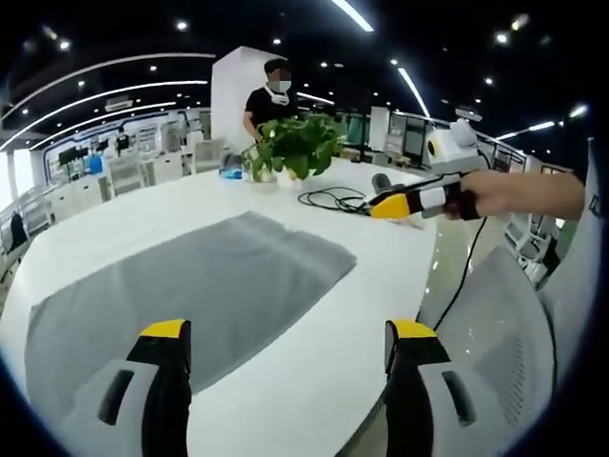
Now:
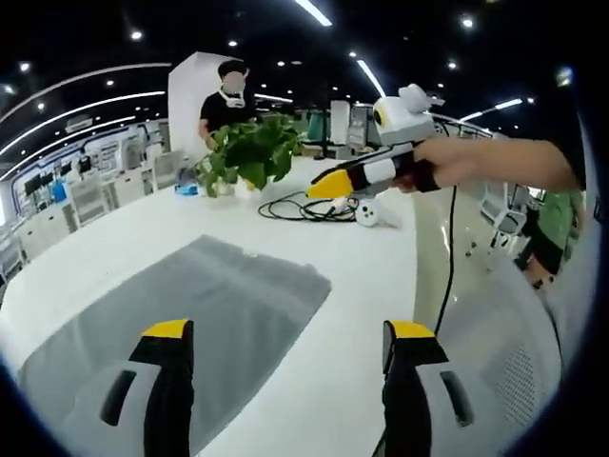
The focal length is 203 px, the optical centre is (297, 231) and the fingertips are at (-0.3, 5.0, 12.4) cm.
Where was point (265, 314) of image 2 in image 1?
[299, 274]
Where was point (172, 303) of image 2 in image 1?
[216, 259]
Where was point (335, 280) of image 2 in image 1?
[360, 258]
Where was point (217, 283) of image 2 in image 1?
[261, 247]
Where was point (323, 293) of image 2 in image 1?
[349, 266]
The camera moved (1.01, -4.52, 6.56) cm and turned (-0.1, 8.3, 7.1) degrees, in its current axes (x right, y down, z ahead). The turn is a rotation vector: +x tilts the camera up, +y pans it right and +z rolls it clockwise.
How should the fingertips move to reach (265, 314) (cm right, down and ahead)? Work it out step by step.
Match in image 1: (299, 274)
Lens distortion: too large to triangulate
Depth by eye ≈ 27.6 cm
Right of the camera ≈ -4.8 cm
Down from the camera ≈ 12.1 cm
Offset = (right, down, depth) - fingertips = (-4.8, 12.1, 27.6) - (-0.3, 5.0, 12.4) = (-4.5, 7.1, 15.2) cm
Would the fingertips close on that exact spot? no
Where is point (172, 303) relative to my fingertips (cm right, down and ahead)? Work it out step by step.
Match in image 1: (216, 259)
Lens distortion: too large to triangulate
Depth by eye ≈ 27.7 cm
Right of the camera ≈ -21.0 cm
Down from the camera ≈ 12.0 cm
Offset = (right, down, depth) - fingertips = (-21.0, 12.0, 27.7) - (-0.3, 5.0, 12.4) = (-20.7, 7.0, 15.3) cm
Would the fingertips close on that exact spot? no
